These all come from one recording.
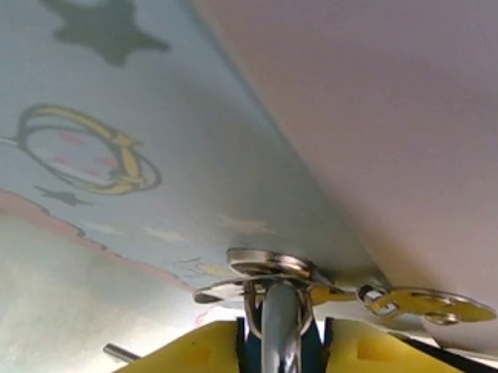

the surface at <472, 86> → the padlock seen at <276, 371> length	4 centimeters
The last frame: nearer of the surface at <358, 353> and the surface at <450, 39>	The surface at <450, 39>
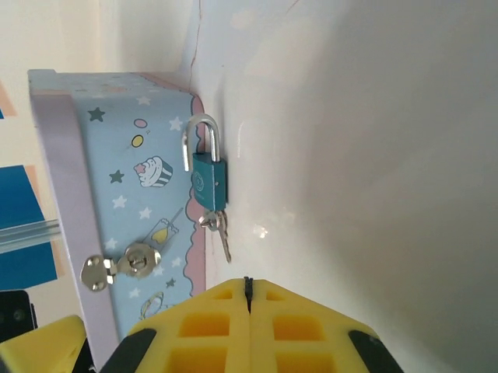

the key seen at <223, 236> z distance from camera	16 centimeters
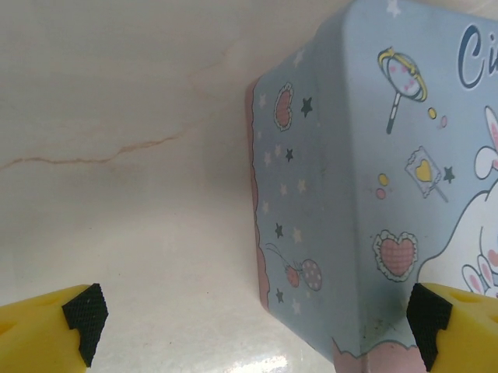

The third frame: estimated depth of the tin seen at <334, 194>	9 centimeters
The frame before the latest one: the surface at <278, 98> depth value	11 centimeters
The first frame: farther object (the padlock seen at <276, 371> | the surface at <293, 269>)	The surface at <293, 269>
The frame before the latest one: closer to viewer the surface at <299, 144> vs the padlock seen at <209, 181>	The surface at <299, 144>
